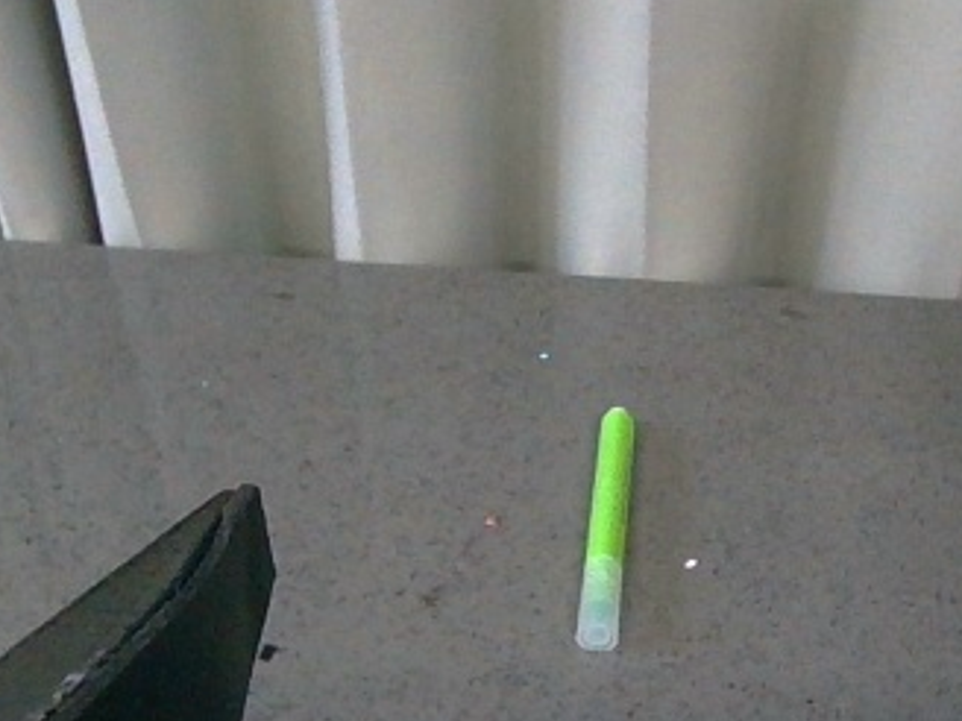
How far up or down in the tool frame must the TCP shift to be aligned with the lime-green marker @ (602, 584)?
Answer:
Down: 25.8 centimeters
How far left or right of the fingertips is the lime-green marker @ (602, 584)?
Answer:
Left: 1.7 centimeters
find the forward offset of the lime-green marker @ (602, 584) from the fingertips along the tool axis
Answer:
26.2 centimeters
